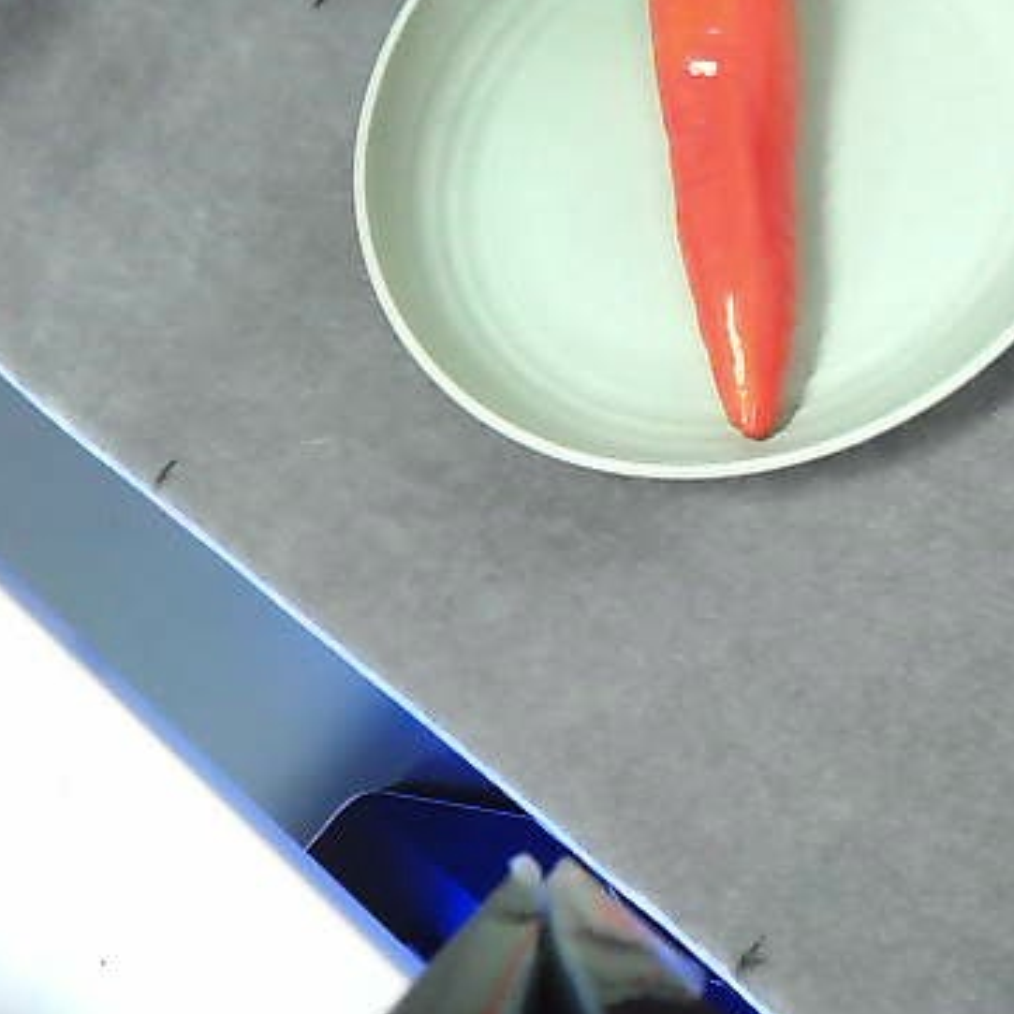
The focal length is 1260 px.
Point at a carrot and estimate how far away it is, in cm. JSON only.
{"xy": [728, 183], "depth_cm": 31.3}
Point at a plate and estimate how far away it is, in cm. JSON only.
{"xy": [947, 242], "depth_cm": 32.4}
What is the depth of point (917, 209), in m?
0.329
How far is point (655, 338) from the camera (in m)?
0.341
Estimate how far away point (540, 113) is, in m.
0.369
